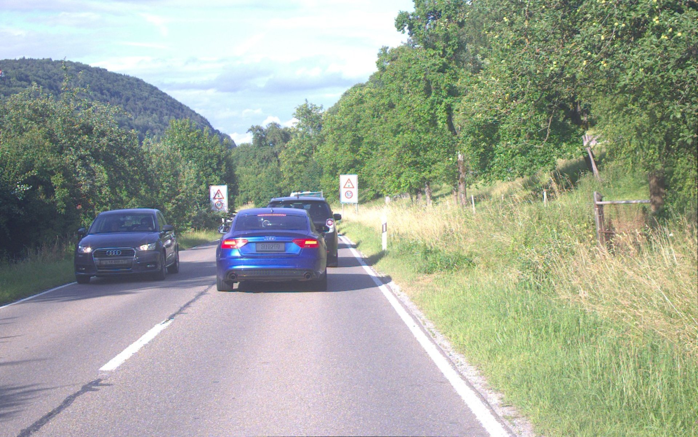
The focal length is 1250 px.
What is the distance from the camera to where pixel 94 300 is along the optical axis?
767 inches

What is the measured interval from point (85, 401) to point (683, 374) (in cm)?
439

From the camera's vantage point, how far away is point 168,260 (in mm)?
24499

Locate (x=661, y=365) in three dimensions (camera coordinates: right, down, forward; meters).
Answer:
(2.42, 1.16, 9.58)

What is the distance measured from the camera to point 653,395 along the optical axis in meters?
8.31

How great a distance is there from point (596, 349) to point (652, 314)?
766 millimetres

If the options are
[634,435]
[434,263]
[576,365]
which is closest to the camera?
[634,435]

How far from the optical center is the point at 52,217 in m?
37.9

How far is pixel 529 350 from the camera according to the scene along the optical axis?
11168mm

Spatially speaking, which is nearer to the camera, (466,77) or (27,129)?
(27,129)

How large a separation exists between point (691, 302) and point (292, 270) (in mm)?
8681

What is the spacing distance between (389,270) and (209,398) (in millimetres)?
17516

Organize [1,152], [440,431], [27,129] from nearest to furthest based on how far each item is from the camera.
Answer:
[440,431], [1,152], [27,129]

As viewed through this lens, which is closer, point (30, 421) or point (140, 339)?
point (30, 421)

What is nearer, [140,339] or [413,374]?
[413,374]

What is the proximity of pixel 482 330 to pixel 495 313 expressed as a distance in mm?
1483

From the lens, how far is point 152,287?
21962 millimetres

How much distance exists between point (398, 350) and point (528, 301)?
2441 millimetres

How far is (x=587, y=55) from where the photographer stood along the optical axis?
13531 millimetres

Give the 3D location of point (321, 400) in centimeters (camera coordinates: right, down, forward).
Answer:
(-19, 140, 944)

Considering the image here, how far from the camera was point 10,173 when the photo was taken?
36.3 meters

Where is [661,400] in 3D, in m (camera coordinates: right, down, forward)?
(2.09, 1.22, 8.27)

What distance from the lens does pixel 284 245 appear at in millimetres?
19797
